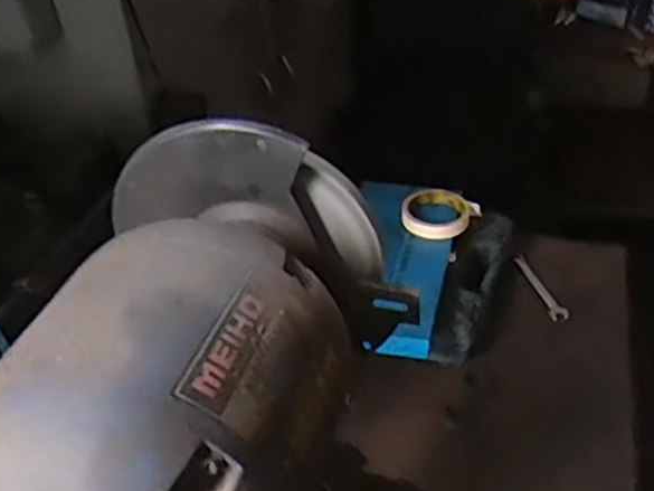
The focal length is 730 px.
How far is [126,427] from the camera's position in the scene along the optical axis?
0.835 ft

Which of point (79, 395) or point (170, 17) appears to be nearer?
point (79, 395)

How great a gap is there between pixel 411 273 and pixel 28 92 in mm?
691

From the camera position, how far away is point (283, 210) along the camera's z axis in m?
0.405

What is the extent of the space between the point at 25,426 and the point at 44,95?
1.054 m

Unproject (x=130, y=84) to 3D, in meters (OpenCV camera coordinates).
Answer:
(-0.308, -0.255, 1.222)

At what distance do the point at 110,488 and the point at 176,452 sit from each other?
0.023 metres

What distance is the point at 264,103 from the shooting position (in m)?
1.670

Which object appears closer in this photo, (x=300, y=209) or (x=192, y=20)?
(x=300, y=209)

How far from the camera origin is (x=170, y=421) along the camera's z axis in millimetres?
261

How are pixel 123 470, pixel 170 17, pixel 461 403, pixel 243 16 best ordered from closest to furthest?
pixel 123 470 → pixel 461 403 → pixel 170 17 → pixel 243 16

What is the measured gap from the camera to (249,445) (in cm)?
27.4

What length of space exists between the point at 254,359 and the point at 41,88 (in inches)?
41.17

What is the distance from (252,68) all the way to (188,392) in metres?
1.410

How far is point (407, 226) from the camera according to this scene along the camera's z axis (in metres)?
0.998

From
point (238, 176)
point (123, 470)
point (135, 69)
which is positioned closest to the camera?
point (123, 470)

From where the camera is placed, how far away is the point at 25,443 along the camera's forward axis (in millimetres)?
256

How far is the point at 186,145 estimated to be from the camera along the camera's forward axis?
1.311 ft

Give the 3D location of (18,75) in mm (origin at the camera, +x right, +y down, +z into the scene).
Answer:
(-469, -260, 1204)

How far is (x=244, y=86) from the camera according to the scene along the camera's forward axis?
5.242 ft

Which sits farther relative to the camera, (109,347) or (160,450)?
(109,347)

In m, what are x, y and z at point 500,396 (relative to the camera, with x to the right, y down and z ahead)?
(0.200, 0.174, 0.822)

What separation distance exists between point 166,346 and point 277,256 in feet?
0.254
